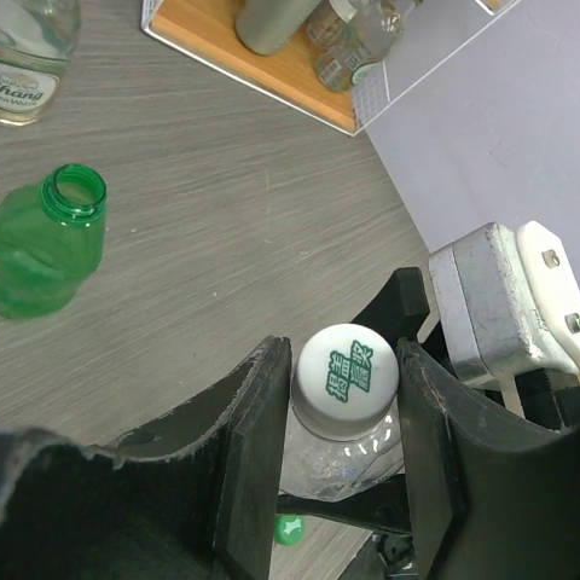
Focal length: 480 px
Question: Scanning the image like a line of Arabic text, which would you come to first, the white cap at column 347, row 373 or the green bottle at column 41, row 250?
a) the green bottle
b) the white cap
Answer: b

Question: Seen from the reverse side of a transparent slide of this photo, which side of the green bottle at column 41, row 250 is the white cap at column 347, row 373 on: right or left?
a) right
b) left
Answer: b

